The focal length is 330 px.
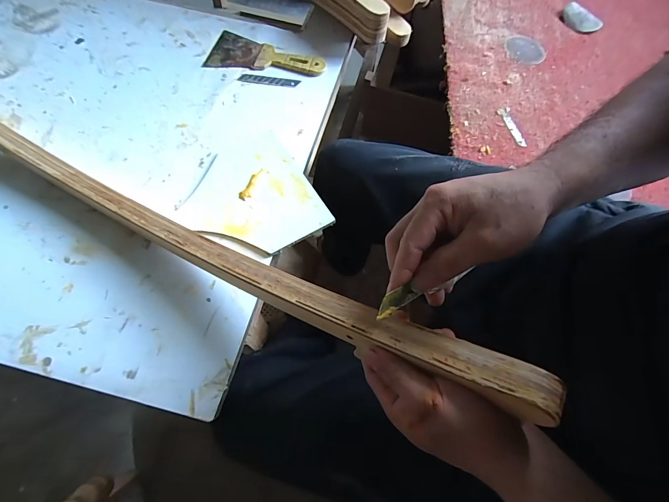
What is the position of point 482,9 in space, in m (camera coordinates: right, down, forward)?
(0.355, -0.582, 0.787)

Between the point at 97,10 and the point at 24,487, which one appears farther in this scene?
the point at 24,487

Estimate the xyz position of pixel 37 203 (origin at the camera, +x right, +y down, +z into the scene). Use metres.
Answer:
(-0.395, -0.063, 0.435)

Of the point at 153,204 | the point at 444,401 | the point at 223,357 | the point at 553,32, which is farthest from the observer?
the point at 553,32

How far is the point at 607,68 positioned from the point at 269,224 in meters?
0.871

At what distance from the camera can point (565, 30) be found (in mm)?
788

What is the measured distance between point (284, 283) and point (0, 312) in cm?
34.8

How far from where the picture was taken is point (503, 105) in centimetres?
66.6

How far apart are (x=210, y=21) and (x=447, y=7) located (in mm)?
554

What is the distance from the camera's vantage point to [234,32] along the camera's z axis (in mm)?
601

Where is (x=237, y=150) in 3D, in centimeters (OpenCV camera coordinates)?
(-14.2, -14.8, 48.0)

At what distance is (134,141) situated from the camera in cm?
48.6

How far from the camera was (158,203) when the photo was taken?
441mm

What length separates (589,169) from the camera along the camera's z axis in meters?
0.233

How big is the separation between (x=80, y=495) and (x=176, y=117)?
2.041 feet

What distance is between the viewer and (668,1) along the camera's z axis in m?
0.876

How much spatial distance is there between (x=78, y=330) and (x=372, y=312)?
34.0 centimetres

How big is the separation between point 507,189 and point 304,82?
1.440 ft

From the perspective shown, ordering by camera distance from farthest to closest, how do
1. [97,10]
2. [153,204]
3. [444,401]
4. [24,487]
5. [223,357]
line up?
1. [24,487]
2. [97,10]
3. [153,204]
4. [223,357]
5. [444,401]

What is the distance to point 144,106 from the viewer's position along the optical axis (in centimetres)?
51.4

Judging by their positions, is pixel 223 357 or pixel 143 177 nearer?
pixel 223 357

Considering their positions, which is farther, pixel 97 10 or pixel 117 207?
pixel 97 10

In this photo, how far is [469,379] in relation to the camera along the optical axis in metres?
0.218
